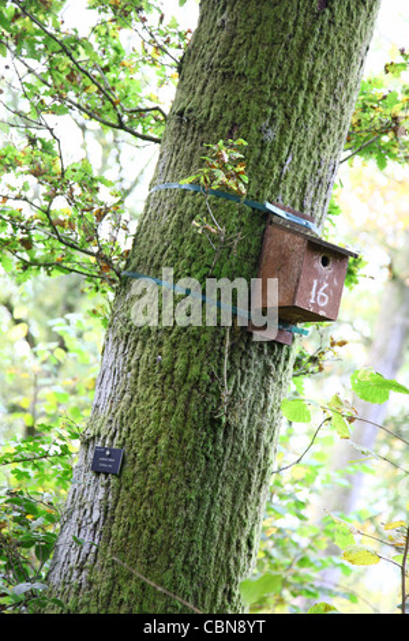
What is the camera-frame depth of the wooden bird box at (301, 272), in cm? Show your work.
Edges: (287, 208), (287, 324)
Actual span across the line of sight ≈ 27.4 cm
Apparent span = 324 - 208 = 116 px
Focal length ≈ 3130 px
Distance from the camera = focal length × actual span / apparent span = 3130 × 27.4 / 116 = 739.3 cm
